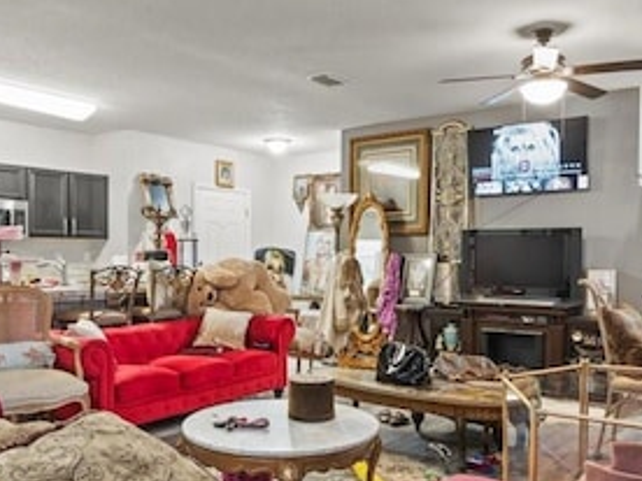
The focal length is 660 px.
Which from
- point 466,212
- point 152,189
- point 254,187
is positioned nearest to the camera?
point 466,212

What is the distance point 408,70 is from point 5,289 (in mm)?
3097

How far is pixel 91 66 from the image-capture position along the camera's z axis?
4.81m

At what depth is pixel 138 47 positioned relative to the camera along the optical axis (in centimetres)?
436

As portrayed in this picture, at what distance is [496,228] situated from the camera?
6.23 meters

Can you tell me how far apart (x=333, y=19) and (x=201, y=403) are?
2.60 m

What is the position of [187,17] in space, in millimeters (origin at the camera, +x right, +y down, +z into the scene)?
(-769, -1284, 3786)

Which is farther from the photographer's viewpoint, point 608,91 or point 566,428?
point 608,91

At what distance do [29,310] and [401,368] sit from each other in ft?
7.14

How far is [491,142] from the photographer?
6.17m

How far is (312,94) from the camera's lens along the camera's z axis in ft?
18.6

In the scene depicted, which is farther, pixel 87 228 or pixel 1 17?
pixel 87 228

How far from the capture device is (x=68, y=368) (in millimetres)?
3866

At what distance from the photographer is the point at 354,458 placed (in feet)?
8.76

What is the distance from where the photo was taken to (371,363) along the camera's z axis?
4.46 m

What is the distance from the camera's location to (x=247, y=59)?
462 cm

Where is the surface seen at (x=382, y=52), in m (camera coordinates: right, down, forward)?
(0.42, -1.26, 4.41)

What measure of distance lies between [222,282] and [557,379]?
295 cm

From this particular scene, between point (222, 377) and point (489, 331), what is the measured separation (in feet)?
8.40

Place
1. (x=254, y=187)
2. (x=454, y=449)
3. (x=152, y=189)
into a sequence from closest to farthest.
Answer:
(x=454, y=449) → (x=152, y=189) → (x=254, y=187)

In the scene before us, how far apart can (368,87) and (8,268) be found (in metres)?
3.05

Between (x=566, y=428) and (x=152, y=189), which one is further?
(x=152, y=189)

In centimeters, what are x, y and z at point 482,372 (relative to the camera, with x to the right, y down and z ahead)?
(92, 76, 372)
